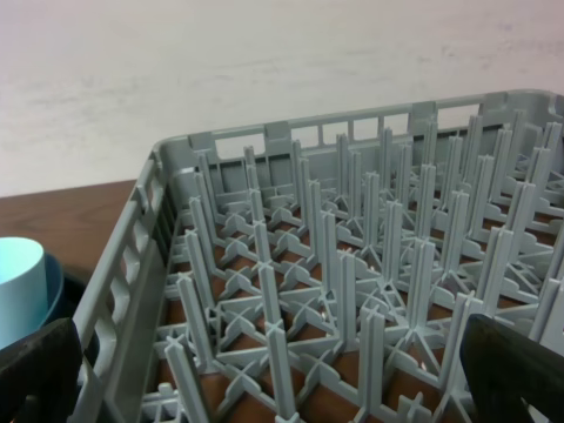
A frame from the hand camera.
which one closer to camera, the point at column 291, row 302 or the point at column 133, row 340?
the point at column 133, row 340
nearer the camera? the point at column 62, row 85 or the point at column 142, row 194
the point at column 142, row 194
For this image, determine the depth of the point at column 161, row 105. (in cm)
~56.1 cm
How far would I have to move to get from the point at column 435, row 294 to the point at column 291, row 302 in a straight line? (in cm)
~11.5 cm
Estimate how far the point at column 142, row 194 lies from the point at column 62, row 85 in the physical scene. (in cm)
~31.1 cm
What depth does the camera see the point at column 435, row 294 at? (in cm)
~31.0 cm
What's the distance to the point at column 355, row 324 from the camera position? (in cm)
~28.0 cm
